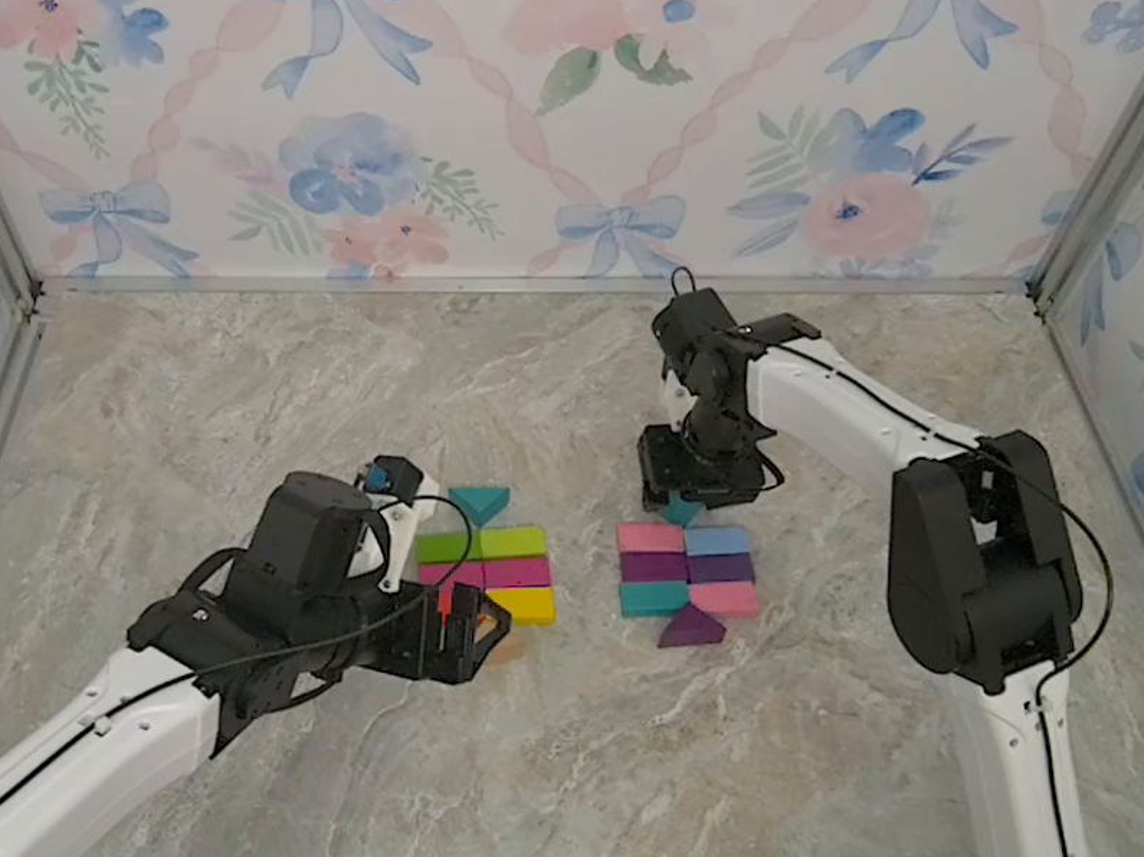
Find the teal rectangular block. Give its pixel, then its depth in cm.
(638, 598), 98.7 cm
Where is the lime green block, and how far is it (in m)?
(501, 542), 1.011 m
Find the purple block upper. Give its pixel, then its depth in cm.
(639, 565), 99.8 cm
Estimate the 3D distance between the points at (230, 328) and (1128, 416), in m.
0.964
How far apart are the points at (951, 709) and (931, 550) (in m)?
0.116
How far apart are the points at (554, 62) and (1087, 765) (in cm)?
78.3
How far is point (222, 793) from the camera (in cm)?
87.6
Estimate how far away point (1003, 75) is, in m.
1.061
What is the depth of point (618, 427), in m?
1.112
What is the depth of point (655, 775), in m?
0.886
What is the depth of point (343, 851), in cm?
84.7
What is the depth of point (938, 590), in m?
0.612
